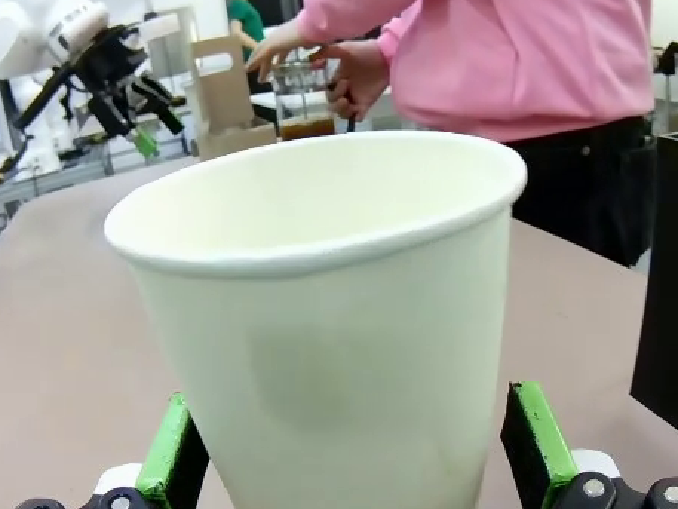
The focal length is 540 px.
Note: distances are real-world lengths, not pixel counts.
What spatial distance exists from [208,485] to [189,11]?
20.683 ft

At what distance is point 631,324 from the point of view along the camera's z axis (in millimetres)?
328

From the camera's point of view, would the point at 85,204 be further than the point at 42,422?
Yes

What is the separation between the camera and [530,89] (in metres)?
0.544

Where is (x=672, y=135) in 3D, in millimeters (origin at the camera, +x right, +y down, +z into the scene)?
(150, -54, 207)

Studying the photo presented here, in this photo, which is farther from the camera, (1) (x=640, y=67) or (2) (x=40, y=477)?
(1) (x=640, y=67)

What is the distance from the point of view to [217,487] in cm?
24.9

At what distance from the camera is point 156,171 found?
101.2 centimetres

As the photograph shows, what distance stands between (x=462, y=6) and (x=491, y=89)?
107 mm

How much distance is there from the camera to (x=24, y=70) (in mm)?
639

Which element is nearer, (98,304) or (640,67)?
(98,304)

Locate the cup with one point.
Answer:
[325, 340]

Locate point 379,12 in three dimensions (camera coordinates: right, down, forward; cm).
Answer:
(4.8, -28.2, 58.9)

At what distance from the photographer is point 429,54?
62.3 cm

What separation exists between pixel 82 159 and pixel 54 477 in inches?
91.18

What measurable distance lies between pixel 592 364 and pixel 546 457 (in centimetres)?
22.1

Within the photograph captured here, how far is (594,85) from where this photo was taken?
0.518 m

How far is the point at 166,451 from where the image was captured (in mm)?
112
